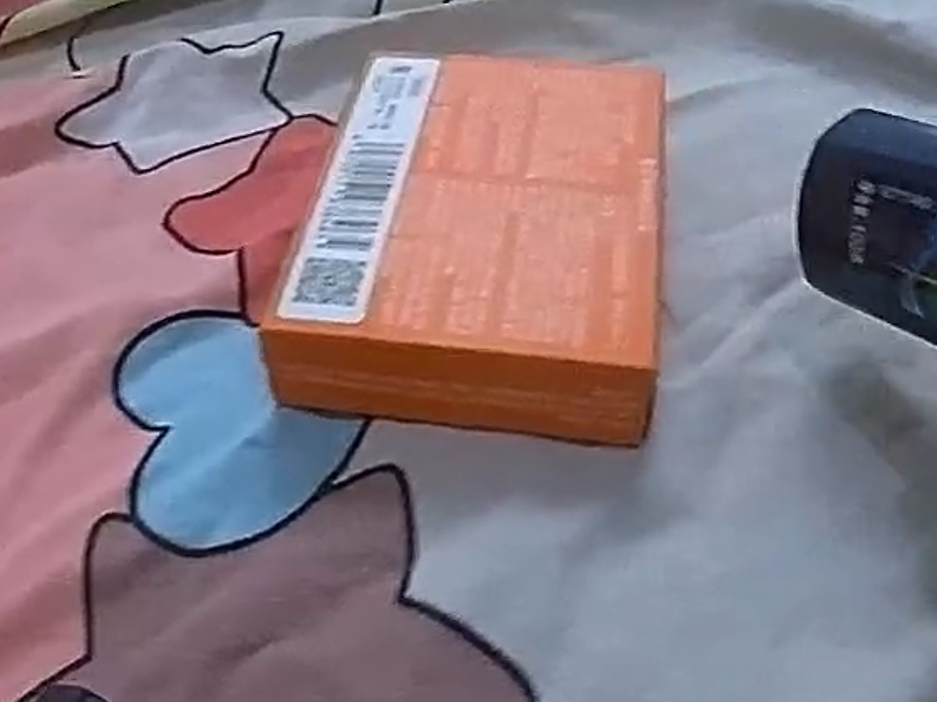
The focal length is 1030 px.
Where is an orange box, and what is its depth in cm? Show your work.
Position in the image: (466, 275)
Edge pixels: (299, 235), (659, 257)
Apparent size = sqrt((659 - 299)^2 + (257 - 235)^2) = 361 px
Actual size ≈ 7.3 cm
Depth = focal length * actual size / apparent size = 1030 * 7.3 / 361 = 20.8 cm
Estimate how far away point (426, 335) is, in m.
0.19
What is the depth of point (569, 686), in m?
0.17
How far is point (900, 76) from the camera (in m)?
0.29
